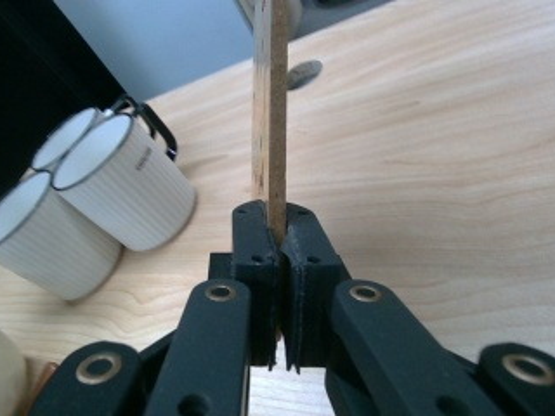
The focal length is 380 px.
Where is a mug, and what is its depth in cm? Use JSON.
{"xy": [122, 181], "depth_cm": 28.6}
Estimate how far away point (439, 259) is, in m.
0.202
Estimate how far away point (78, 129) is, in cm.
39.9
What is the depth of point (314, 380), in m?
0.197
